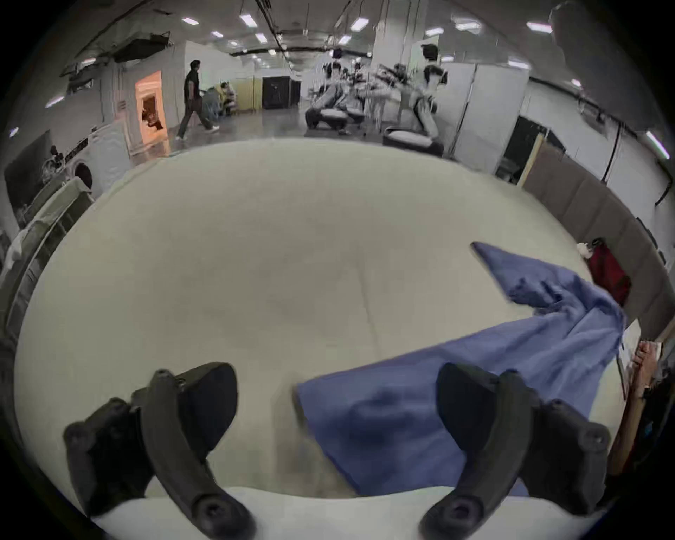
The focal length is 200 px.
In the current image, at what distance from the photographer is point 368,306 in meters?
0.177

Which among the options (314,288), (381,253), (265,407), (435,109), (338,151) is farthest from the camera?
(435,109)

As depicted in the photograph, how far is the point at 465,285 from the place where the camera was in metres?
0.207

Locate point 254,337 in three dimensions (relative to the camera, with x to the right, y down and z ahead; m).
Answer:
(-0.066, 0.053, 0.144)

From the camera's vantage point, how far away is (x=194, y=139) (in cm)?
273.6

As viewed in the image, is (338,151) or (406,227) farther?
(338,151)

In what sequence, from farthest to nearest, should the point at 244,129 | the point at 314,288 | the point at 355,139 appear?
the point at 244,129 → the point at 355,139 → the point at 314,288

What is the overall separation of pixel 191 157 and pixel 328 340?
692 mm

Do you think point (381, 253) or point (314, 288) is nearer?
point (314, 288)

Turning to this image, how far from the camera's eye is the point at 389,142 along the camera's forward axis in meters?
1.911

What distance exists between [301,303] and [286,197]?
0.193 meters

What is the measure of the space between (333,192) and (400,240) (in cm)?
14.7

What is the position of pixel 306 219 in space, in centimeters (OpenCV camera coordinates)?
(-4.1, -6.7, 25.6)

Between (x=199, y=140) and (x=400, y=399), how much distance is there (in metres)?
4.461

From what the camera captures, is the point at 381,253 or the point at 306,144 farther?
the point at 306,144

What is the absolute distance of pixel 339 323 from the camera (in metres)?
0.162

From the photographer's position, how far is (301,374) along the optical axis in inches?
5.13

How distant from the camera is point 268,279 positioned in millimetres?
184

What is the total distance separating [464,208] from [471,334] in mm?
311

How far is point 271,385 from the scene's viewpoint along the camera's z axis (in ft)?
0.400

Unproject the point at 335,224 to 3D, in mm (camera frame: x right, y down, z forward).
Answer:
(-3, -60, 255)

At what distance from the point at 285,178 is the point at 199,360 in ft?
1.079

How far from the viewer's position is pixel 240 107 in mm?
4729
